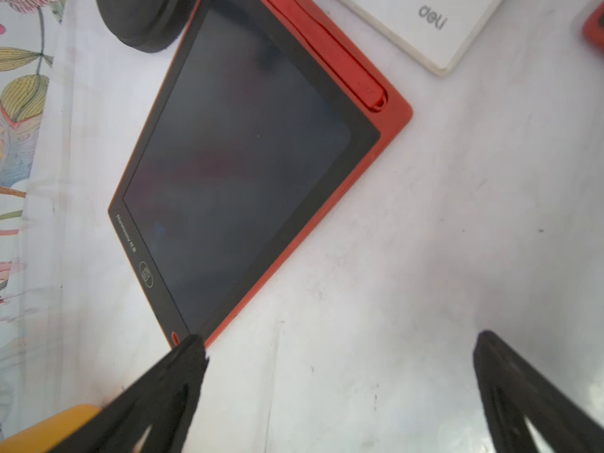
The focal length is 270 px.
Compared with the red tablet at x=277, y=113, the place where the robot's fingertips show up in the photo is lower.
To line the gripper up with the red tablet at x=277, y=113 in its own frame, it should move 3.2 cm left and 6.3 cm up.
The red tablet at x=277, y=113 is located 10.9 cm from the end effector's fingertips.
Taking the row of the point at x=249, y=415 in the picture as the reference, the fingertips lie above it.
